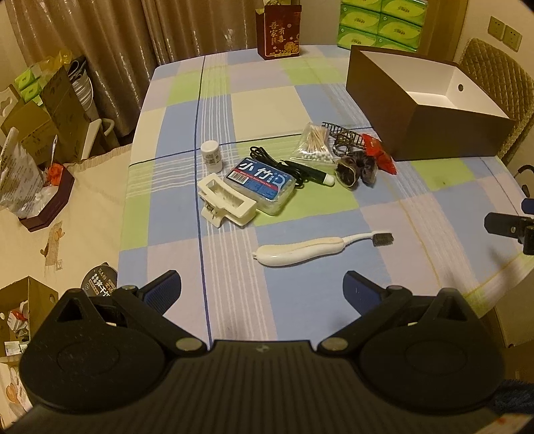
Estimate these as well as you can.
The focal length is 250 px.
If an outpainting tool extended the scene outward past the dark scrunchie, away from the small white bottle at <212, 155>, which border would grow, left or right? right
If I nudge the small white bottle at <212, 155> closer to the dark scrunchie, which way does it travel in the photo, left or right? right
